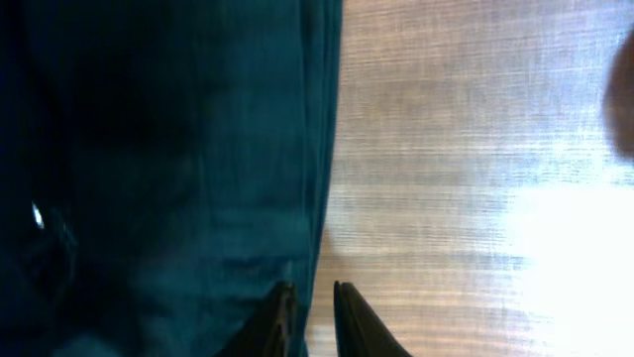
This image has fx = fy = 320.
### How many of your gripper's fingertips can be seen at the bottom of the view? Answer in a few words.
Two fingertips

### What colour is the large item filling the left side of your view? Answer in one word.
Navy

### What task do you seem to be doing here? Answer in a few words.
Handling or folding cloth

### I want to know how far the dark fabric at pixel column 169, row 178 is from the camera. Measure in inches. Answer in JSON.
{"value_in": 6.4}

